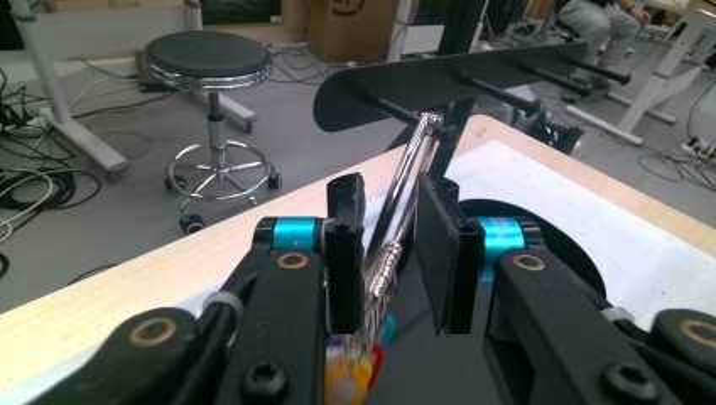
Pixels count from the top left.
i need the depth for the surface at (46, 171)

122.3 cm

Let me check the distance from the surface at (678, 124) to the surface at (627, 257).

297.6 cm

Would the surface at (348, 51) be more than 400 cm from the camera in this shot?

Nope

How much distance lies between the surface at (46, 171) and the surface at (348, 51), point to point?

182.5 cm

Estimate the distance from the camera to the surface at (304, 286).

6.6 cm

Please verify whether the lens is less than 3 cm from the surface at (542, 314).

Nope

